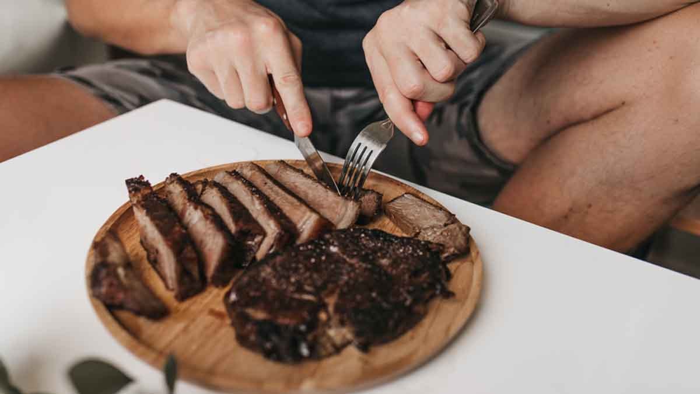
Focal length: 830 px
depth of the gray shorts
No need to be exact.

88 centimetres

Which is the far one, pixel (x=621, y=307) or pixel (x=209, y=147)?

pixel (x=209, y=147)

What's the distance to the steak knife from the camera position? No need to be exact.

64 centimetres

What's the depth of the fork near (x=364, y=146) in this frame? No need to be exact.

63 centimetres

Tell me the distance between pixel (x=209, y=147) and the fork near (x=364, y=146). No need to be exact.

15 centimetres

Please tell me the depth of pixel (x=627, y=51) as seen from the camera. No need to be exact.

71 centimetres

